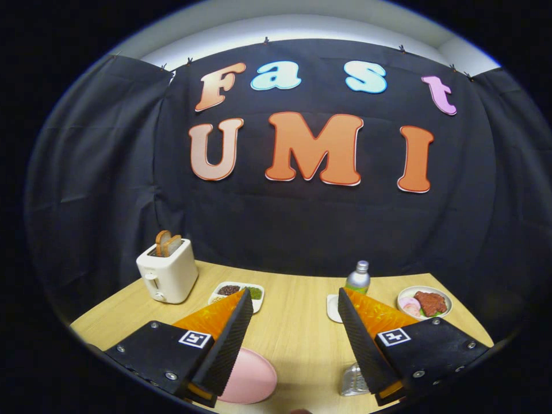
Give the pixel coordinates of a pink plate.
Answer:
[250,378]

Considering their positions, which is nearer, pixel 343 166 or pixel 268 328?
pixel 268 328

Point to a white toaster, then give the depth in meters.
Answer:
(167, 275), 0.428 meters

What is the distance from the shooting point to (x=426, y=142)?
51.3cm

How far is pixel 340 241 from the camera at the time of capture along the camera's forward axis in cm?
71.4

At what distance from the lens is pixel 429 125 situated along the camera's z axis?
0.491 meters

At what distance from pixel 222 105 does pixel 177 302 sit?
0.889 m

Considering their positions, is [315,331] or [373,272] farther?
[373,272]

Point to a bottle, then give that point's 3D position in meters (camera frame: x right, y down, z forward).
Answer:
(358, 277), at (0.193, 0.192, 0.387)

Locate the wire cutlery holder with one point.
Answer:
(353,380)

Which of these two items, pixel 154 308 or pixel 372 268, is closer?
pixel 154 308

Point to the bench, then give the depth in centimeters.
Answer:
[291,322], 41.3 centimeters

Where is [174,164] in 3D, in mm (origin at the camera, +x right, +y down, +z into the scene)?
(-537, -259, 866)

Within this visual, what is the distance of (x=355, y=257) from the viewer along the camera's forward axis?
0.712 meters

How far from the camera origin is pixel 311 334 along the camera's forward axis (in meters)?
0.356

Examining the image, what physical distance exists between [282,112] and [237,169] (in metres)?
0.323

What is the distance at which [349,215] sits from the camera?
0.679m

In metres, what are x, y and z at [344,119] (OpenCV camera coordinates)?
(0.238, -0.372, 0.587)

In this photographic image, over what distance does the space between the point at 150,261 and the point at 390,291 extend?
767 millimetres

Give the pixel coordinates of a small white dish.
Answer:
(333, 308)

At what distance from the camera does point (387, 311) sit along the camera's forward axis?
0.084 meters

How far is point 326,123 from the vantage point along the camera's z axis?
612 mm

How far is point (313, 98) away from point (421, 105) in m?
0.460
